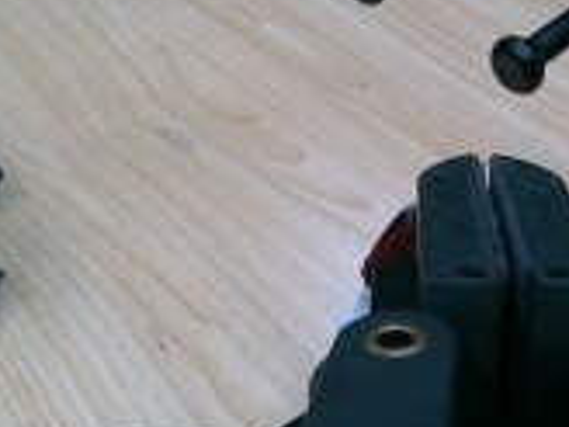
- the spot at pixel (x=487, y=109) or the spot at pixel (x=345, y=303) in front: spot at pixel (x=345, y=303)
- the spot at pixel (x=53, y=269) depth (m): 0.378
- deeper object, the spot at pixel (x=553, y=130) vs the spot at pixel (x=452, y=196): spot at pixel (x=553, y=130)
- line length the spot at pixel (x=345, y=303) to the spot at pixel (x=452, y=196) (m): 0.244
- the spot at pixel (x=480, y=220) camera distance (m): 0.091
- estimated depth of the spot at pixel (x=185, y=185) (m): 0.403
